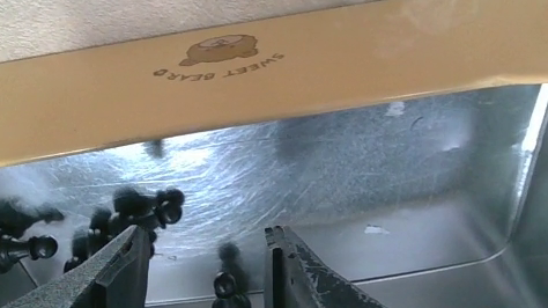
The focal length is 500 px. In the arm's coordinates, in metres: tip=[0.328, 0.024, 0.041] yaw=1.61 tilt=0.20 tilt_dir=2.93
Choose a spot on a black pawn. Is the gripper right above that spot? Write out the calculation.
Black pawn: pixel (232, 305)
Going straight down, the gripper lands at: (211, 180)
Gap right in the picture: about 0.007 m
Gap up in the picture: about -0.052 m
Picture right, in the arm's axes = (cos(yaw), sin(yaw)) = (cos(1.61), sin(1.61)) = (-0.039, 0.999)
Picture up, in the arm's axes = (-sin(yaw), cos(yaw)) = (-0.999, -0.039)
Move = gap right * picture right + gap up * picture up = 0.007 * (-0.039, 0.999) + (-0.052) * (-0.999, -0.039) = (0.052, 0.009) m
Target = tip + move = (0.328, 0.024) + (0.052, 0.009) = (0.380, 0.033) m
Distance to move = sqrt(0.052^2 + 0.009^2) = 0.053 m
Lined up (within 0.02 m)? 0.053 >= 0.02, so no
